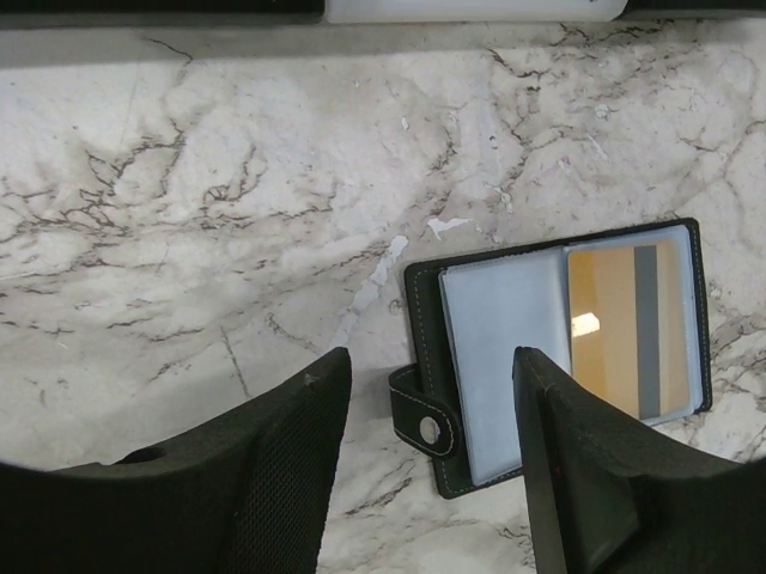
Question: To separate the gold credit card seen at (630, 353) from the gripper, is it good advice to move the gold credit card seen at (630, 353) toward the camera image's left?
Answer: no

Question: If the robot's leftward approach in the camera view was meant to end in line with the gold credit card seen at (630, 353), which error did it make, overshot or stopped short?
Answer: overshot

